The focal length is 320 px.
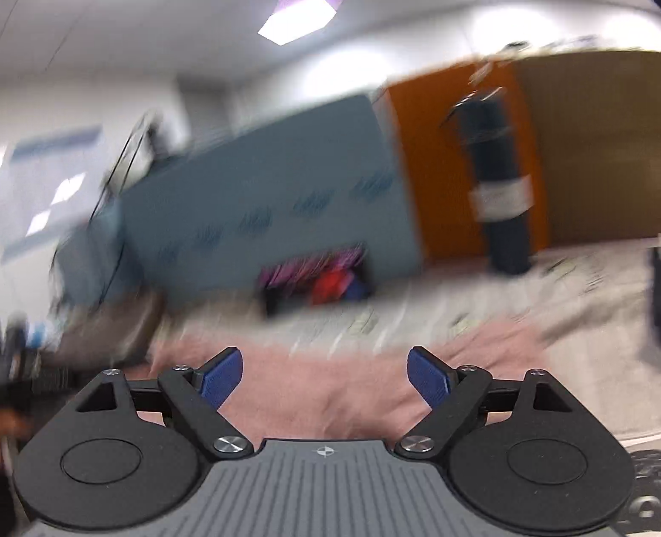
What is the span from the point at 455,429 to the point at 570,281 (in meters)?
0.323

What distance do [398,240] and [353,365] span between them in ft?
0.735

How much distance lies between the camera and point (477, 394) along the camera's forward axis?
0.244 ft

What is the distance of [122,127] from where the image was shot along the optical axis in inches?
91.70

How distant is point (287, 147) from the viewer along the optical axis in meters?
0.407

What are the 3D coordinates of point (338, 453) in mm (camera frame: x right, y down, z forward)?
(2, 36, 54)

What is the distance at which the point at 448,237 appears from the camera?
17.58 inches

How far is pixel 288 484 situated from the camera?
45 mm

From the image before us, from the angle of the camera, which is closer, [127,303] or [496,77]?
[496,77]

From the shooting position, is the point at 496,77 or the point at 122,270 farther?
the point at 122,270

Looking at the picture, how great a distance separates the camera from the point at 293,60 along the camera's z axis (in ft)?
11.744

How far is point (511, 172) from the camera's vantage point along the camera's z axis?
310 millimetres

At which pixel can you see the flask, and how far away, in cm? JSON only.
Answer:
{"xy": [499, 184], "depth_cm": 32.0}

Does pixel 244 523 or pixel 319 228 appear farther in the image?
pixel 319 228

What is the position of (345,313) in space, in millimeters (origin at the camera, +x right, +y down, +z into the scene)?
(19, 57, 396)

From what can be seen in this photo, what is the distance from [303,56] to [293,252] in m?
4.169

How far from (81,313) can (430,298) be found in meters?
0.802

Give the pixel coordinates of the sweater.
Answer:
(334, 393)

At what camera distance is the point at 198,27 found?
2.081m
